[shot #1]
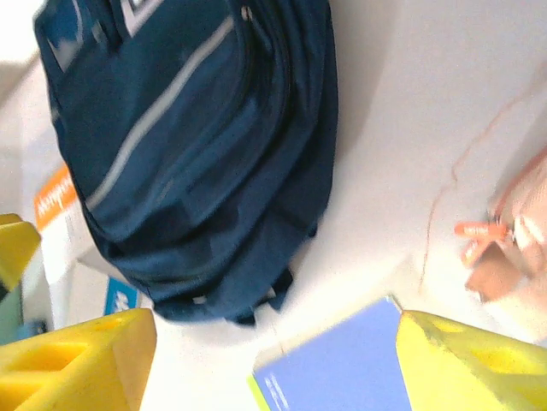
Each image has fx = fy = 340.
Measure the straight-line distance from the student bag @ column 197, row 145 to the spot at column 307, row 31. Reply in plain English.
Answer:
Looks like 11.0cm.
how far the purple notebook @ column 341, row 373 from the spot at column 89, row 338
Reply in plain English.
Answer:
They're about 22.1cm apart.
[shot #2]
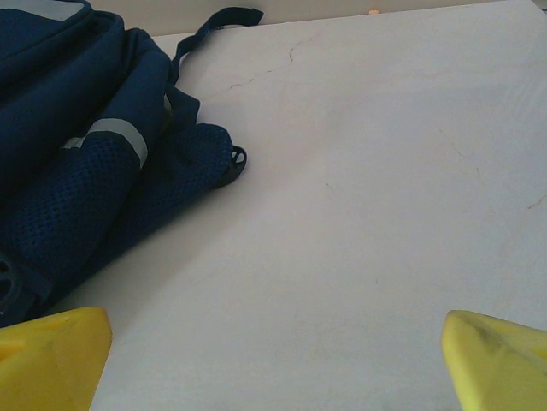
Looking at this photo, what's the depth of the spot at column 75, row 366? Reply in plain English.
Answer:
Its depth is about 8.0cm.
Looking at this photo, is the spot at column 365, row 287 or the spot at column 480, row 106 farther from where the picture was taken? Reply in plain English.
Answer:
The spot at column 480, row 106 is more distant.
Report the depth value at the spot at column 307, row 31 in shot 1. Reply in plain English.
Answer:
Estimated at 21.9cm.
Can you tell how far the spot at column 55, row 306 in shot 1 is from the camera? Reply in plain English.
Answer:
Its depth is about 47.1cm.
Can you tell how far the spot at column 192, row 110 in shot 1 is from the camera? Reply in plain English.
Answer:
25.5cm or so.
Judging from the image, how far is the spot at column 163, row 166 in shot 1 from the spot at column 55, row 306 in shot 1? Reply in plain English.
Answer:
approx 34.4cm
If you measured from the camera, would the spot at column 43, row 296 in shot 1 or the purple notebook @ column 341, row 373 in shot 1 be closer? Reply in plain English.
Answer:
The purple notebook @ column 341, row 373 in shot 1 is closer to the camera.
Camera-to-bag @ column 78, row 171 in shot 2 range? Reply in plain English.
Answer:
Roughly 16.0cm from the viewpoint.
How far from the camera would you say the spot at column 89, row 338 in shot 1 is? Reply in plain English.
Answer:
I'd estimate 7.3cm.
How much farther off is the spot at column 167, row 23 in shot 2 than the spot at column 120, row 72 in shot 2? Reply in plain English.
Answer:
About 19.1cm further away.
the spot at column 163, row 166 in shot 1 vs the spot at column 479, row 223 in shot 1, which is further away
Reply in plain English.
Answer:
My answer is the spot at column 163, row 166 in shot 1.
